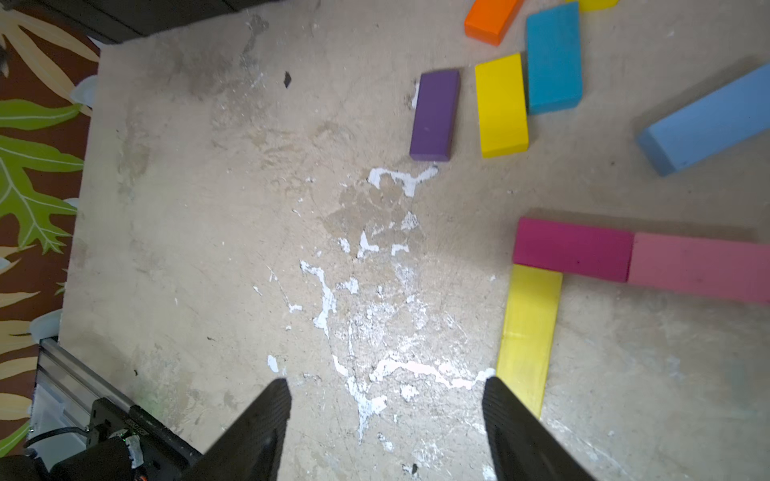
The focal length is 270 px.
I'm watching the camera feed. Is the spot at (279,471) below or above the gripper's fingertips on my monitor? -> Below.
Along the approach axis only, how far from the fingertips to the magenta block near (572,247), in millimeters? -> Roughly 86 millimeters.
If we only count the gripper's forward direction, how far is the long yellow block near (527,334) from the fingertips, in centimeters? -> Roughly 7.0 centimeters.
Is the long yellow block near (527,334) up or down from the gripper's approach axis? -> Down.
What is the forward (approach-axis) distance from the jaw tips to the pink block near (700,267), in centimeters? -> Roughly 6.2 centimeters.
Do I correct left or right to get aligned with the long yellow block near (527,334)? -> Right.
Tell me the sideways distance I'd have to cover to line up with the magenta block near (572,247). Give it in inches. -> Right 4.6 inches.
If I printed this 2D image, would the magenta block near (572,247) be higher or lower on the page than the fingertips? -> Higher.
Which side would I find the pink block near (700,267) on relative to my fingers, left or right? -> Right.
